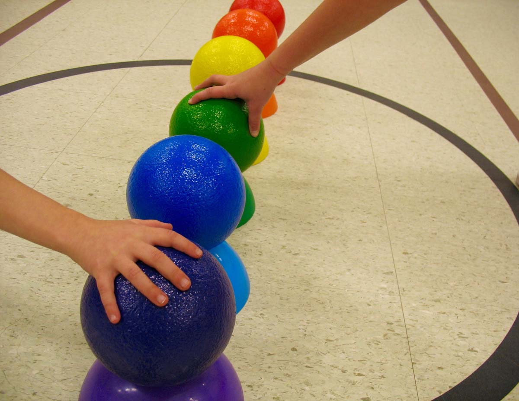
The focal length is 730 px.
Operator: Is the navy blue foam ball at <166, 326> nearer than 200 centimeters to the camera or not? Reply YES or NO.
Robot: YES.
Operator: Roughly how far is the orange foam ball at <249, 28> from the navy blue foam ball at <166, 326> in the actual scene (centimeters)?
Robot: 103
Operator: I'm trying to tell which is farther from the camera, the yellow foam ball at <223, 58> or the orange foam ball at <249, 28>.
Robot: orange foam ball
Operator: Could you tell me how far apart the spot at pixel <309, 295> and the yellow foam ball at <223, 58> really are (centimeters)?
Robot: 56
Operator: What's the distance between the spot at pixel <437, 337> and the spot at pixel <498, 226> (centimeters)?
Robot: 37
Operator: What distance is the spot at pixel <437, 337> from the camera at (centimeters)?
Robot: 124
Operator: The spot at pixel <309, 295> or the spot at pixel <498, 226>, which one's closer?
Robot: spot at pixel <309, 295>
Operator: Please tell me the depth of the spot at pixel <357, 276> as seen from the camera. I need it in centimeters.
Robot: 134
